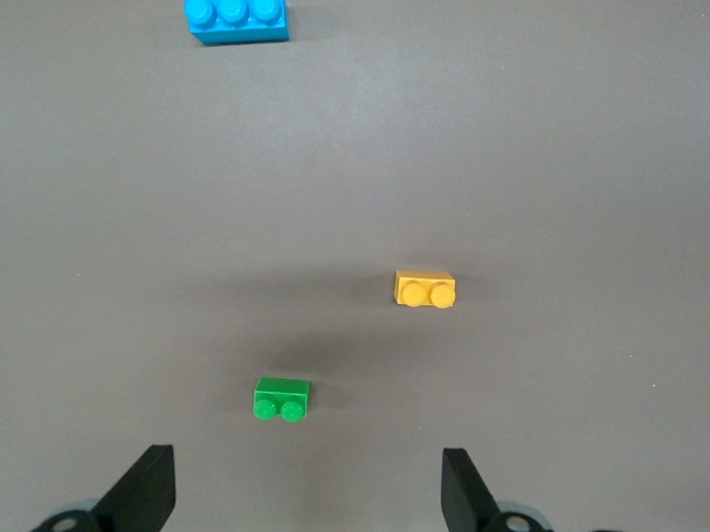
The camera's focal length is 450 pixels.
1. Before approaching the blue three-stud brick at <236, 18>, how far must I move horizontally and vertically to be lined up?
Shift it 87 millimeters left and 291 millimeters up.
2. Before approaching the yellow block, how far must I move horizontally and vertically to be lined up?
Shift it 104 millimeters right and 29 millimeters up.
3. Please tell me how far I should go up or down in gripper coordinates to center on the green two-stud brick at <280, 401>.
The gripper should go 105 millimeters down.
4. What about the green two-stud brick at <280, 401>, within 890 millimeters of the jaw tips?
Yes.
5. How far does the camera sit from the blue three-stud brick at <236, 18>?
The depth is 425 millimeters.
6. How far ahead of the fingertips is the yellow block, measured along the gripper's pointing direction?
Still 332 millimeters.
